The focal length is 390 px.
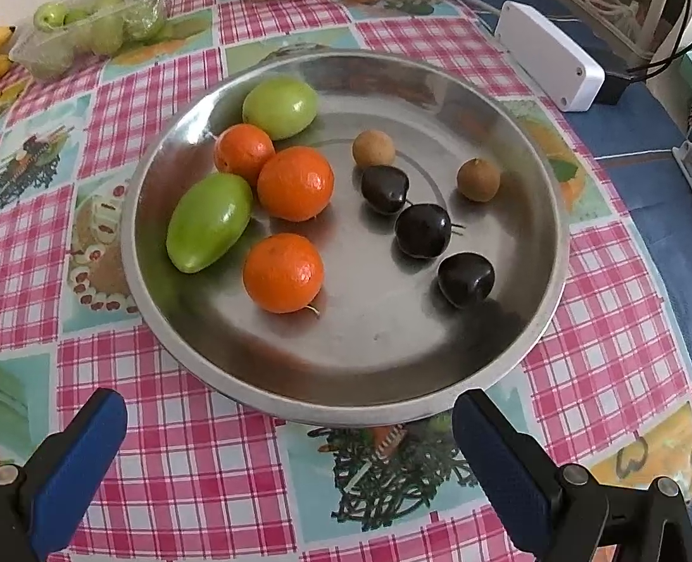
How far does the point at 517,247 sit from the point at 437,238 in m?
0.05

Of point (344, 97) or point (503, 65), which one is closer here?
point (344, 97)

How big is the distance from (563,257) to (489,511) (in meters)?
0.12

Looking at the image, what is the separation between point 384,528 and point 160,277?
16.0 cm

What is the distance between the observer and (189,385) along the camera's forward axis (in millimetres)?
174

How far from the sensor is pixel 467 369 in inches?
6.13

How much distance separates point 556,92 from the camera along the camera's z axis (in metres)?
0.27

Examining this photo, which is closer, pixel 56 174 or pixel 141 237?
pixel 141 237

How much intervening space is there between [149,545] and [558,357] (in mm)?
226

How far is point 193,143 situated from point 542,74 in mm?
290

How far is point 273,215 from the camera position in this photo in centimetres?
19.7

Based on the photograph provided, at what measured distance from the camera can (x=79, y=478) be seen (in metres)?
0.07

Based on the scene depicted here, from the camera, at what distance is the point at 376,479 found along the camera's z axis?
158mm

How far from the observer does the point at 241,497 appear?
15.2cm

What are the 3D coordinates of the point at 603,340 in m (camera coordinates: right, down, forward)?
(0.148, 0.033, 0.185)

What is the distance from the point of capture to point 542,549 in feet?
0.19

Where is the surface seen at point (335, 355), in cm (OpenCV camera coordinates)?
(-0.4, 3.5, 18.3)

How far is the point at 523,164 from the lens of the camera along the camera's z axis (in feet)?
0.67

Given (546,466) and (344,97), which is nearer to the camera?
(546,466)

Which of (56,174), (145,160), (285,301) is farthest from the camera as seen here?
(56,174)

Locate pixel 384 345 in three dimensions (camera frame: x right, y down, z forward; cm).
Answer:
(1.9, 3.1, 18.6)

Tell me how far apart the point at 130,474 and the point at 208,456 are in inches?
1.73

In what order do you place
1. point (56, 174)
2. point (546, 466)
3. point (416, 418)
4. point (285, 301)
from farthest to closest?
point (56, 174), point (285, 301), point (416, 418), point (546, 466)
